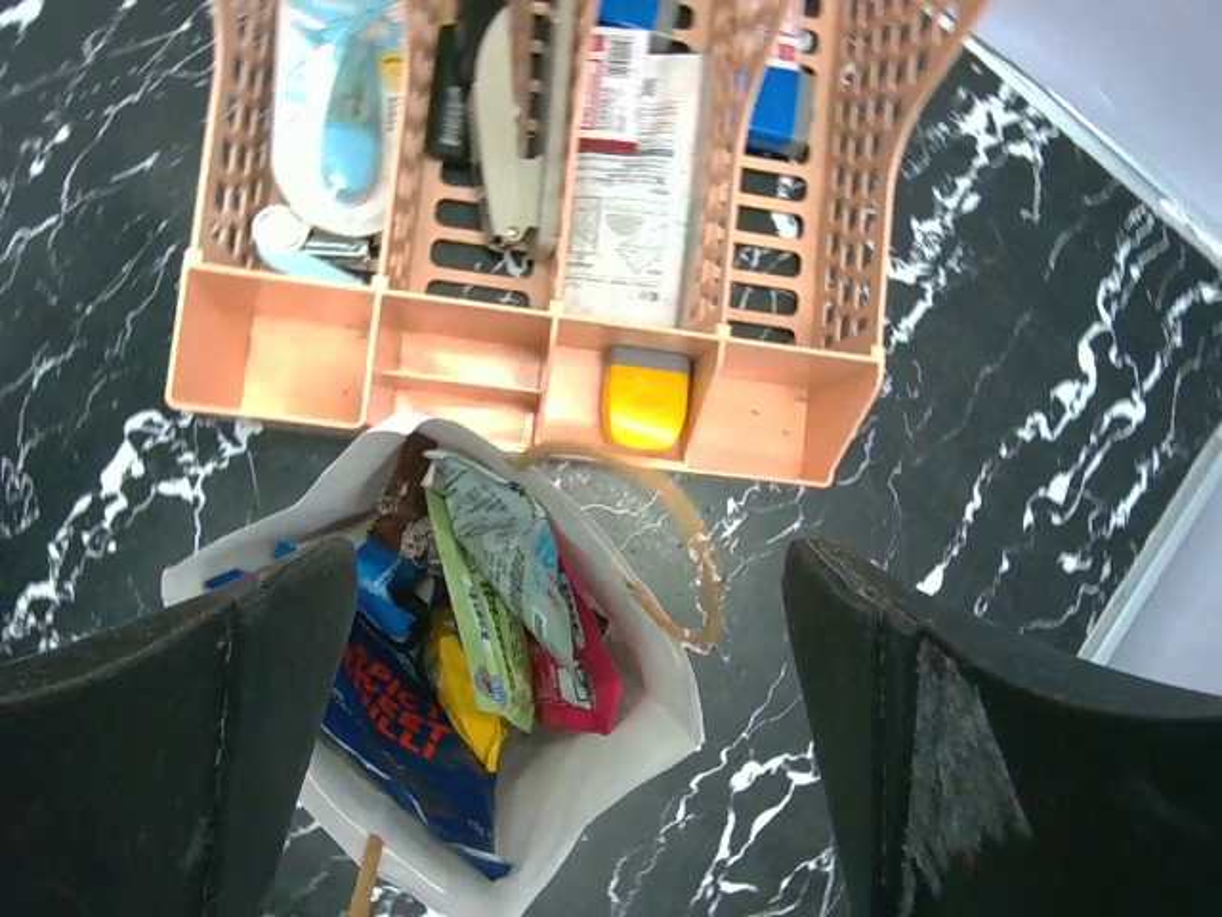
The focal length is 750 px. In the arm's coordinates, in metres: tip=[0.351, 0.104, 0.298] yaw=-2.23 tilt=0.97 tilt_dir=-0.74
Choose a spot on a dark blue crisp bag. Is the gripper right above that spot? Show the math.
Dark blue crisp bag: pixel (384, 717)
Where the gripper would land: (542, 542)
Offset right in the picture ~ -0.059 m
Offset up in the picture ~ -0.067 m
Picture right, in the arm's axes = (cos(yaw), sin(yaw)) = (cos(-2.23), sin(-2.23)) = (-0.612, -0.790)
Picture up, in the arm's axes = (-sin(yaw), cos(yaw)) = (0.790, -0.612)
Move = offset right * picture right + offset up * picture up = -0.059 * (-0.612, -0.790) + (-0.067) * (0.790, -0.612) = (-0.017, 0.088) m
New position = tip + move = (0.351, 0.104) + (-0.017, 0.088) = (0.334, 0.192) m
Length of the move = sqrt((-0.017)**2 + 0.088**2) = 0.090 m
Lined up (within 0.02 m)? 0.090 >= 0.02, so no
